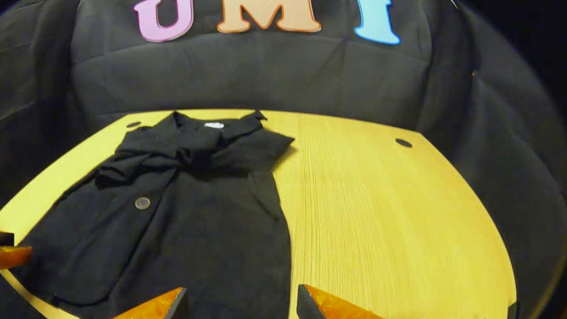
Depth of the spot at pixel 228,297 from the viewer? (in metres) The camera sees the spot at pixel 228,297 at a depth of 0.166 m.
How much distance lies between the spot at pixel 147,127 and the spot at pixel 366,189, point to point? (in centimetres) The distance from the spot at pixel 147,127 to the spot at pixel 366,189 is 57.7 cm.
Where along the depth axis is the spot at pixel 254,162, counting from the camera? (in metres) Measured from the camera, the spot at pixel 254,162 is 0.406 m away.
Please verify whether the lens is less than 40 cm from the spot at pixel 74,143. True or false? False
